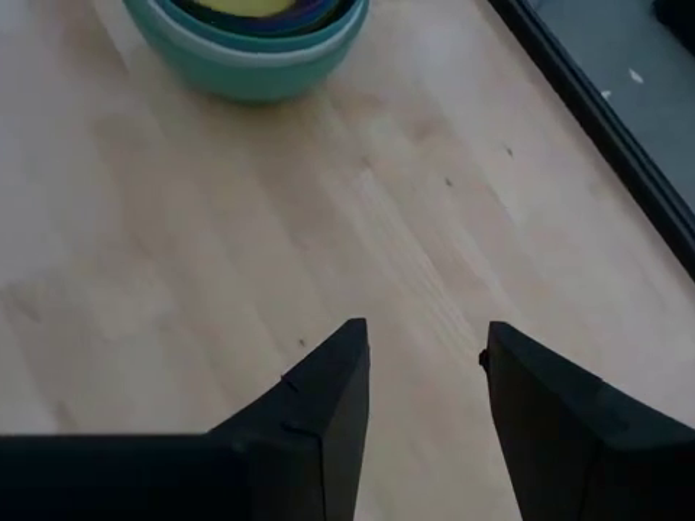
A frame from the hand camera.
[request] Should the hand be moved left or right to match up with the dark frame rail located at column 663, row 188?
[reply] right
[request] remaining end effector advance to the dark frame rail located at column 663, row 188?
[reply] I'd say 33.1 cm.
